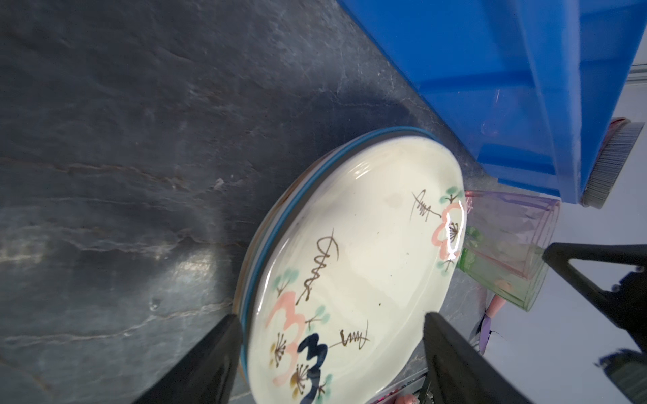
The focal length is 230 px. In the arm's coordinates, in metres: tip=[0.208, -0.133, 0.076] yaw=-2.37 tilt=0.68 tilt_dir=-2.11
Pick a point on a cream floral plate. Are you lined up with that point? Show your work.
Cream floral plate: pixel (356, 247)
Where the gripper would land if lowered straight down: (287, 287)
Offset right in the picture ≈ 0.054 m
Offset up in the picture ≈ 0.001 m
Picture right, in the arm's axes = (cos(yaw), sin(yaw)) = (cos(-2.37), sin(-2.37)) = (-0.717, -0.697)
Picture up, in the arm's axes = (-sin(yaw), cos(yaw)) = (0.697, -0.717)
Move = offset right × picture right + offset up × picture up = 0.054 × (-0.717, -0.697) + 0.001 × (0.697, -0.717) = (-0.038, -0.038) m
Goal = tip + move = (0.208, -0.133) + (-0.038, -0.038) = (0.170, -0.171) m
Length of the move = √((-0.038)² + (-0.038)²) = 0.054 m
Lined up (within 0.02 m)? 0.054 ≥ 0.02, so no
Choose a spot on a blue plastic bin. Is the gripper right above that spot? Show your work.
Blue plastic bin: pixel (517, 69)
Where the gripper would land if lowered straight down: (287, 287)
Offset right in the picture ≈ 0.114 m
Offset up in the picture ≈ 0.101 m
Picture right, in the arm's axes = (cos(yaw), sin(yaw)) = (cos(-2.37), sin(-2.37)) = (-0.717, -0.697)
Picture up, in the arm's axes = (-sin(yaw), cos(yaw)) = (0.697, -0.717)
Move = offset right × picture right + offset up × picture up = 0.114 × (-0.717, -0.697) + 0.101 × (0.697, -0.717) = (-0.011, -0.152) m
Goal = tip + move = (0.208, -0.133) + (-0.011, -0.152) = (0.197, -0.285) m
Length of the move = √((-0.011)² + (-0.152)²) = 0.152 m
Lined up (within 0.02 m)? 0.152 ≥ 0.02, so no
